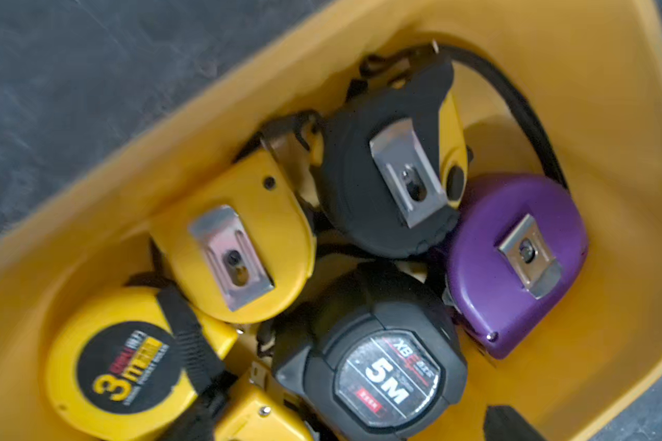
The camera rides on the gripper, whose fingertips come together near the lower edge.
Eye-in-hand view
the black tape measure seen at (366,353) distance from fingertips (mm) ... 40
